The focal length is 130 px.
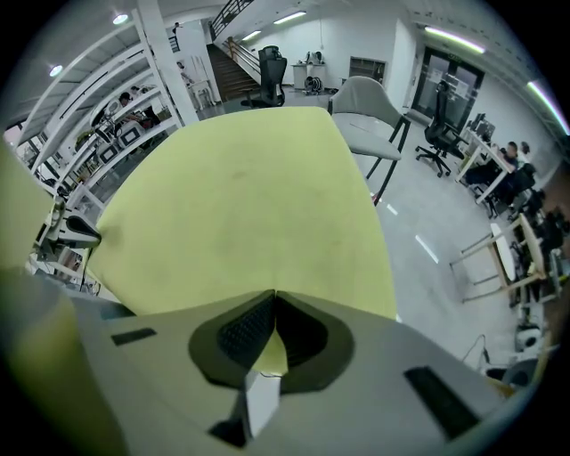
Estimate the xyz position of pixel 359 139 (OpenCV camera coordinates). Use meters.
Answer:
(0.469, -0.515, 0.620)

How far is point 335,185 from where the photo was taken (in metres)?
0.163

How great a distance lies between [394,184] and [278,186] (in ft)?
4.729

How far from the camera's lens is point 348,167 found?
7.10 inches

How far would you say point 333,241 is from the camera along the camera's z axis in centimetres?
12.6

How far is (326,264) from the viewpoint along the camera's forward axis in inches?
4.59

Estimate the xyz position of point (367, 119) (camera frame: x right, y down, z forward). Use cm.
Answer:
(176.6, -215.4, 192.2)

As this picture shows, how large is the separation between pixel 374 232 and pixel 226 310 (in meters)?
0.152

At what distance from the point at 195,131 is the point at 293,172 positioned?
44.2 cm

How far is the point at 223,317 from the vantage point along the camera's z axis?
2.76 inches

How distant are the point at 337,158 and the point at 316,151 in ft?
0.130

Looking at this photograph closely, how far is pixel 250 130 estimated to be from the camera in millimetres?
291

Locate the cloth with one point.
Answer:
[249,206]

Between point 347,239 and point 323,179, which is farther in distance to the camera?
point 323,179

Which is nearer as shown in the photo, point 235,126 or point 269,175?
point 269,175

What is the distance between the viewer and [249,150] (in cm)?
23.5

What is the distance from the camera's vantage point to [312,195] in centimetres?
15.9

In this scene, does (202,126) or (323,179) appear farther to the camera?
(202,126)
